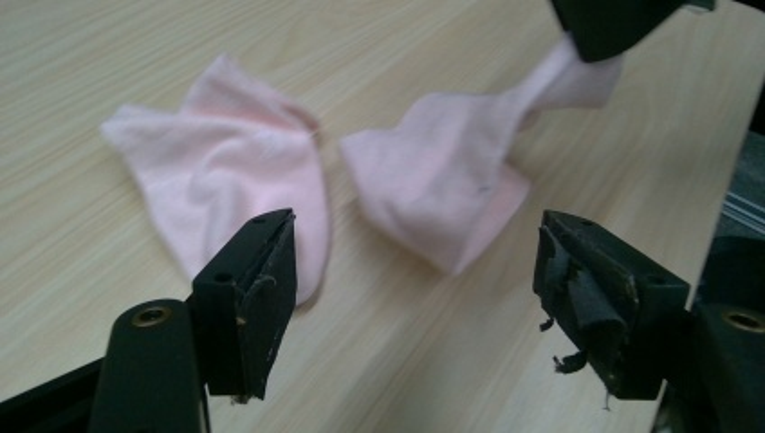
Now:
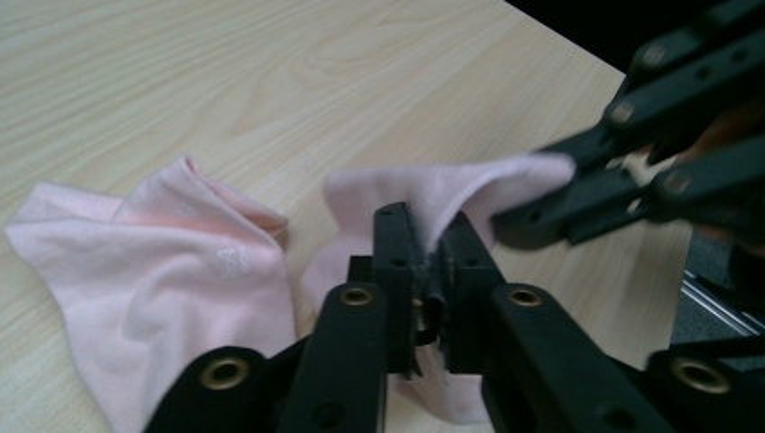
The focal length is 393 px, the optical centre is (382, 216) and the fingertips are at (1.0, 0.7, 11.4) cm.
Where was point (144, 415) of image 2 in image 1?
[205, 257]
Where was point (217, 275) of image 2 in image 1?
[257, 154]
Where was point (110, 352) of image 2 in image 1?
[178, 214]
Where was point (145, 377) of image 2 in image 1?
[204, 231]
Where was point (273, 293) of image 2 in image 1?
[305, 172]
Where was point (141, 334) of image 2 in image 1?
[200, 200]
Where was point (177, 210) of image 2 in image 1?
[222, 102]
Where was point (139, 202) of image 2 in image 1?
[193, 99]
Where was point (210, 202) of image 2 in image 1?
[245, 91]
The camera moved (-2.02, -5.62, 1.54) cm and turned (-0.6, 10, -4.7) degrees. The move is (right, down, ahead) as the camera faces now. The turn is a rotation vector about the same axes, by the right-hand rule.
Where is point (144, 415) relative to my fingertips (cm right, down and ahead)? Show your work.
In image 1: (205, 257)
Lens distortion: small
Without the rotation = (205, 257) rotated by (0.6, -10, 4.7) degrees = (112, 238)
Parallax in y = 238 - 415 = -177 px
Pixels from centre = 238 - 216 = 22 px
Depth = (focal length * move down - pixels from centre * move ahead) / parallax = (393 * (-5.62) - 22 * 1.54) / (-177) = (-2208.66 - 33.88) / (-177) = -2242.54 / (-177) = 12.7 cm
Right of the camera = (x - centre x) * depth / focal length = (144 - 382) * 12.7 / 393 = -7.7 cm
Down from the camera = (y - centre y) * depth / focal length = (415 - 216) * 12.7 / 393 = 6.4 cm
Offset = (right, down, depth) - fingertips = (-7.7, 6.4, 12.7) - (1.0, 0.7, 11.4) = (-8.7, 5.7, 1.3) cm
Would the fingertips close on that exact spot? no
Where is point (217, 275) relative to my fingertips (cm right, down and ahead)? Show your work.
In image 1: (257, 154)
Lens distortion: small
Without the rotation = (257, 154) rotated by (0.6, -10, 4.7) degrees = (182, 131)
Parallax in y = 131 - 275 = -144 px
Pixels from centre = 131 - 216 = -85 px
Depth = (focal length * move down - pixels from centre * move ahead) / parallax = (393 * (-5.62) - (-85) * 1.54) / (-144) = (-2208.66 - (-130.9)) / (-144) = -2077.76 / (-144) = 14.4 cm
Right of the camera = (x - centre x) * depth / focal length = (217 - 382) * 14.4 / 393 = -6.0 cm
Down from the camera = (y - centre y) * depth / focal length = (275 - 216) * 14.4 / 393 = 2.2 cm
Offset = (right, down, depth) - fingertips = (-6.0, 2.2, 14.4) - (1.0, 0.7, 11.4) = (-7.0, 1.5, 3.0) cm
Would the fingertips close on that exact spot? no
